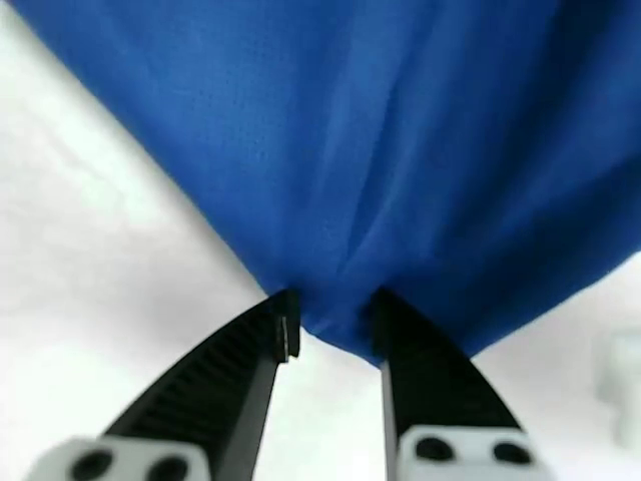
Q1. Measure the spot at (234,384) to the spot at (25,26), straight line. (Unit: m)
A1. 0.103

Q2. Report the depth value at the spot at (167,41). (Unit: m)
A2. 0.110

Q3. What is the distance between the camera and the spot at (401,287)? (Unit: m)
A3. 0.137

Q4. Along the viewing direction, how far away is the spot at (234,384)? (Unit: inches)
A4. 3.7

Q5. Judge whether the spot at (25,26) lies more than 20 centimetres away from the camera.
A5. No.

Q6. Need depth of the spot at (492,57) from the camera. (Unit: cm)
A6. 11.7

